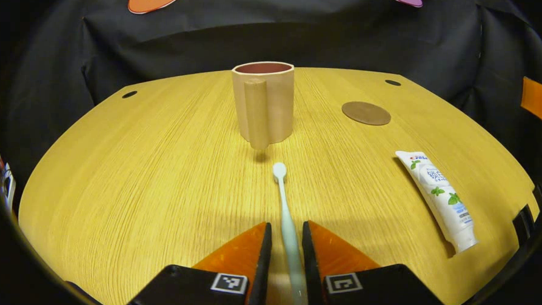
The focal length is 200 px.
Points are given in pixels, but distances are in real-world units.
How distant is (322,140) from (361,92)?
9.86 inches

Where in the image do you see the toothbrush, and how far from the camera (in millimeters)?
(286, 216), 157 millimeters

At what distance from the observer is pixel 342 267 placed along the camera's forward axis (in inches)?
3.15

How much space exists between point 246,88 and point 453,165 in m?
0.30

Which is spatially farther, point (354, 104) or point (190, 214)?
point (354, 104)

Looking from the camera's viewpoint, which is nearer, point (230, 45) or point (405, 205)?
point (405, 205)

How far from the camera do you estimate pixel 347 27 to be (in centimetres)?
47.5

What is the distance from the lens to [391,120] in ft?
0.95

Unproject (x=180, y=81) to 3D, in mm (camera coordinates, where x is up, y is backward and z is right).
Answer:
(244, -515, -285)

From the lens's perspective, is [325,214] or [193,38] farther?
[193,38]

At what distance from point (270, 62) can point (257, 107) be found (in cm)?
9.6

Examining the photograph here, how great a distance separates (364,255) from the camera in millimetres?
88

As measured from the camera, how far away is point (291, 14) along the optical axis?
1.489 feet

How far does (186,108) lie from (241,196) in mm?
263

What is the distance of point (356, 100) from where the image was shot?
0.36m

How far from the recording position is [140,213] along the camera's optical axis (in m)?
0.16

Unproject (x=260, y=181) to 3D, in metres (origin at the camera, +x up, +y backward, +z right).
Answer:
(-0.034, -0.200, -0.011)

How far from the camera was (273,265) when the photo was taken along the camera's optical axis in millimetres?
129
